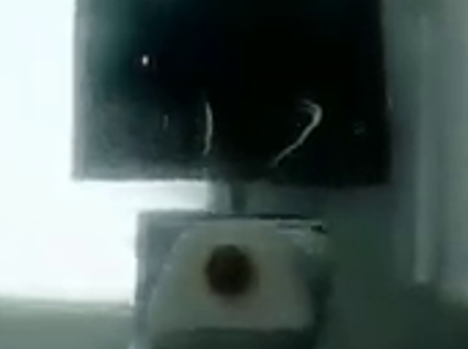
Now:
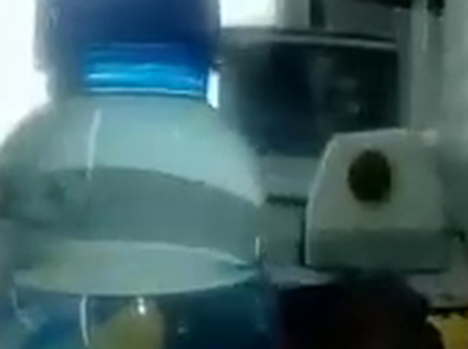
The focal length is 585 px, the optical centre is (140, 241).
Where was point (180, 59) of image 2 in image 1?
moved
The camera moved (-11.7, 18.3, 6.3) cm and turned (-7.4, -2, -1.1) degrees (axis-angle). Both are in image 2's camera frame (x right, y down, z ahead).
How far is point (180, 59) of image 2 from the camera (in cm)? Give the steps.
In image 1: it moved, so can't triangulate
Estimated depth ≈ 10.4 cm
